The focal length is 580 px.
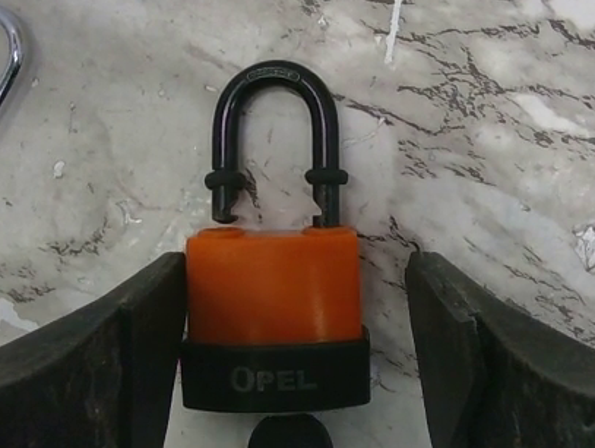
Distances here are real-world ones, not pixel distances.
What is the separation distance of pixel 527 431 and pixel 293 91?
0.102m

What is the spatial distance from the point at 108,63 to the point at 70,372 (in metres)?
0.095

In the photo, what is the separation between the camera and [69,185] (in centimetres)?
15.7

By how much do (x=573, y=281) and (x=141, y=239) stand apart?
0.116 meters

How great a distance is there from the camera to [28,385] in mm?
72

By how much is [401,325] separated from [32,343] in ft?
0.307

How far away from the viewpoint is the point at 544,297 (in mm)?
150

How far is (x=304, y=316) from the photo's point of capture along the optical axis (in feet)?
0.444

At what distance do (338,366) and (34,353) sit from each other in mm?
70

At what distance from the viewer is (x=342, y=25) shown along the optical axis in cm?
14.3

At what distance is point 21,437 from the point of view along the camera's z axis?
0.221 ft

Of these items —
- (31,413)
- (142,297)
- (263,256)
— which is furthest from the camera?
(263,256)

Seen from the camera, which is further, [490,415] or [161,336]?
[161,336]

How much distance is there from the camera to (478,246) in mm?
149

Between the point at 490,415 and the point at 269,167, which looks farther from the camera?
the point at 269,167

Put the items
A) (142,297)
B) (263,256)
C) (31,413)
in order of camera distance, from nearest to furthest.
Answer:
(31,413) < (142,297) < (263,256)

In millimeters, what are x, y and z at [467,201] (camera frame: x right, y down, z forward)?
(44, -6, 148)

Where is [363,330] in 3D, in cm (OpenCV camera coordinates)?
(1.7, 2.6, 14.5)

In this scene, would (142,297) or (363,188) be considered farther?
(363,188)

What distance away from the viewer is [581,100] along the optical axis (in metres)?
0.141

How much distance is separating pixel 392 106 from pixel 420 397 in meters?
0.079

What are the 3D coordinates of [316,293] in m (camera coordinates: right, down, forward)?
(0.005, 0.016, 0.135)

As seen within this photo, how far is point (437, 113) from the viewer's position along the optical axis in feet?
0.474
